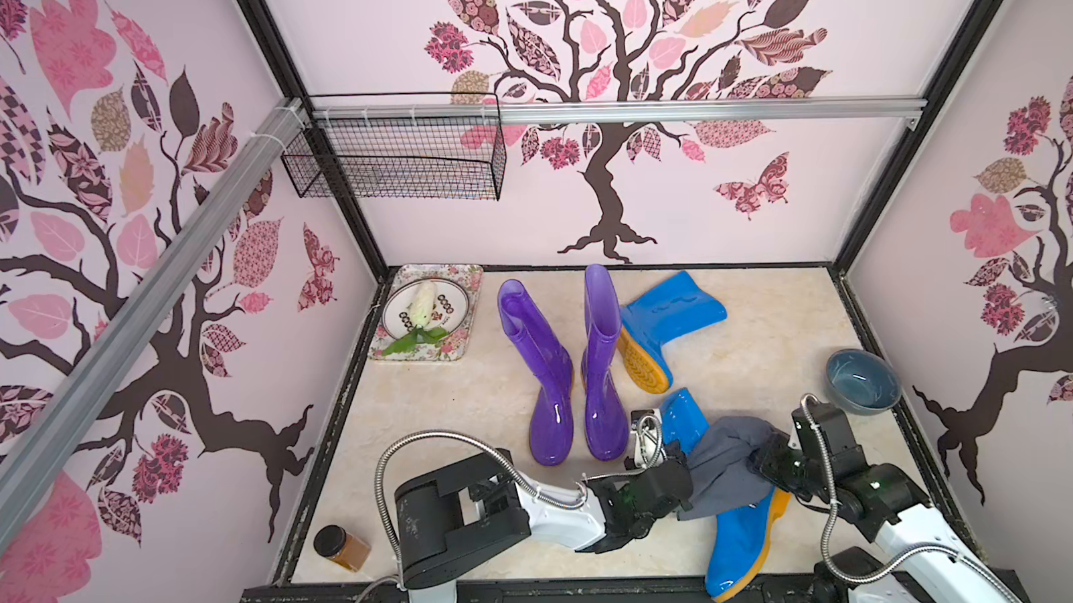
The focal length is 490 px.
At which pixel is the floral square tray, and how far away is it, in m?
(430, 312), 1.098 m
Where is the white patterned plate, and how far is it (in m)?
(452, 302), 1.149 m
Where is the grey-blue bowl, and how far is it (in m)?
(861, 384), 1.004 m
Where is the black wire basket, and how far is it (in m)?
(444, 160), 0.821 m
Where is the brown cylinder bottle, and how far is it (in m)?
(342, 548), 0.734 m
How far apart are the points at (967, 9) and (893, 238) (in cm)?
45.2
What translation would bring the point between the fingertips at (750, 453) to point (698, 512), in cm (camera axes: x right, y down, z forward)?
-9.8, 8.4, -4.3
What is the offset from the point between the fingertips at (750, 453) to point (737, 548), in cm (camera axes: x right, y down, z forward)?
-4.5, 12.4, -7.8
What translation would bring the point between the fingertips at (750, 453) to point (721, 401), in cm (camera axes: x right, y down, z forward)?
-1.0, -6.0, 15.5
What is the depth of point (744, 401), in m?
0.99
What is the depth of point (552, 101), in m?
0.95
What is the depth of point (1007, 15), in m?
0.80
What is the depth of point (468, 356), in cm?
106.4
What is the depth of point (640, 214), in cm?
117.8
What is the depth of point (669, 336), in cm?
108.5
